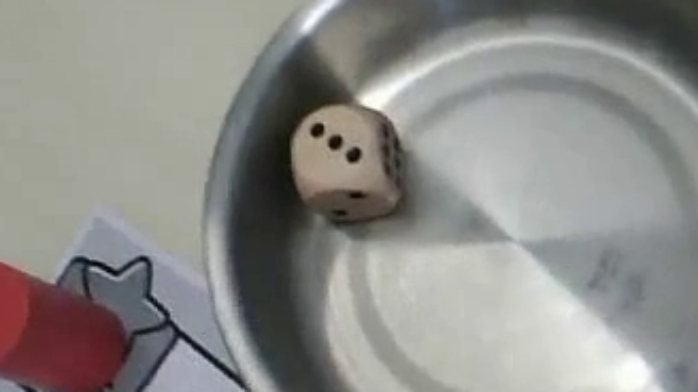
The steel bowl at 584,288 and the die at 347,150 sit about 3.4 inches from each other.
The real width of the die is roughly 1.4 inches.
Along the camera's viewing axis, the steel bowl is 13.0 inches out.
The estimated depth of the die from the camera is 12.9 inches.
